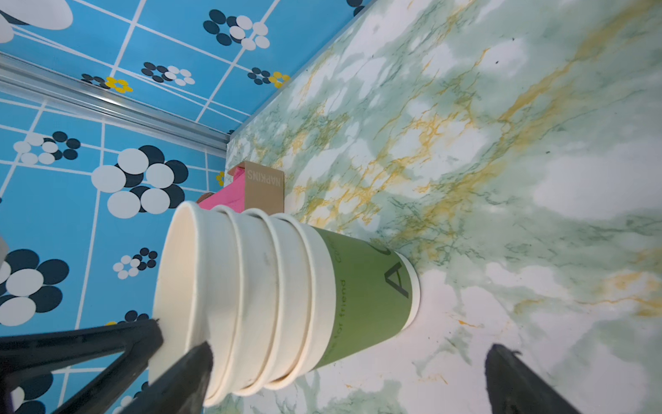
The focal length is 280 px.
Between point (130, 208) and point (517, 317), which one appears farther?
point (130, 208)

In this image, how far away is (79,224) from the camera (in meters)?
0.475

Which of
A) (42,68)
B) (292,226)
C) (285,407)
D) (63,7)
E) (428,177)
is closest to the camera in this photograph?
(292,226)

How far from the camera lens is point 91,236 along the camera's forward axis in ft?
1.587

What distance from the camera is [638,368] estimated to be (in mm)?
128

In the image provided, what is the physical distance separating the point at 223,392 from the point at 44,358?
0.287 feet

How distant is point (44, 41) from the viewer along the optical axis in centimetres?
42.5

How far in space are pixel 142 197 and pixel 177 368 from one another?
562mm

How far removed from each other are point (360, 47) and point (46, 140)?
521 millimetres

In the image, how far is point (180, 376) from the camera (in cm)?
7.8

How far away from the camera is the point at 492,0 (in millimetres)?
212

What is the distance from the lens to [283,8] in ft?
1.235

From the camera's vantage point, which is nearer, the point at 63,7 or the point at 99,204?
the point at 63,7

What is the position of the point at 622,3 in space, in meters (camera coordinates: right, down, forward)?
(0.166, -0.109, 0.153)

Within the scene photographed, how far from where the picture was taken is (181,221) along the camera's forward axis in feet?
0.481

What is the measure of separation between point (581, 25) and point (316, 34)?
0.326 meters

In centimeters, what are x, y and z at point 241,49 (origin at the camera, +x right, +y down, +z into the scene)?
(-13.8, -22.9, 43.8)

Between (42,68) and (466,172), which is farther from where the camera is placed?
(42,68)

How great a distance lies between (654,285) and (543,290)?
0.045 meters

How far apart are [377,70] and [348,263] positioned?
0.210 metres

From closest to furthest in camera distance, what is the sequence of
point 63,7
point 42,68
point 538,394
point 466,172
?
1. point 538,394
2. point 466,172
3. point 63,7
4. point 42,68

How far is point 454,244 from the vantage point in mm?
201

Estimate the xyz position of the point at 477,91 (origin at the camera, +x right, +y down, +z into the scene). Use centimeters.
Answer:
(11.0, -8.1, 20.8)
